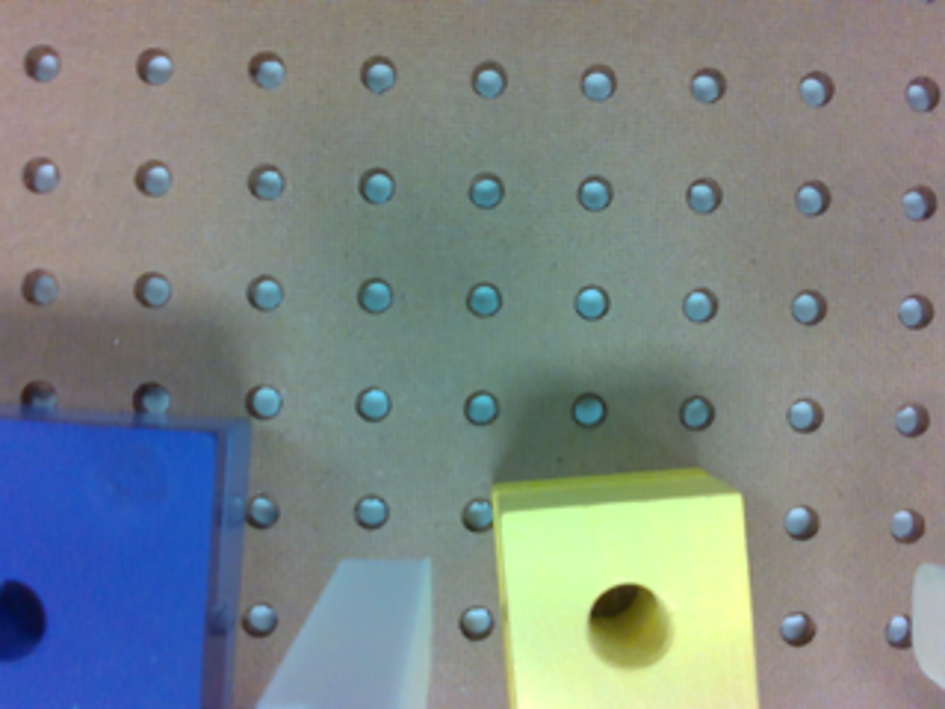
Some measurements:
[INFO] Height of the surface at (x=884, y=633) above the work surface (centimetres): 0
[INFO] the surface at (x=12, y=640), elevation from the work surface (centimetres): 2
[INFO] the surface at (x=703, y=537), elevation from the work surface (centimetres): 3
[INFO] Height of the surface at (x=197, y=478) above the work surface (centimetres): 3
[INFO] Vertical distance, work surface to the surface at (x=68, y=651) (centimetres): 3
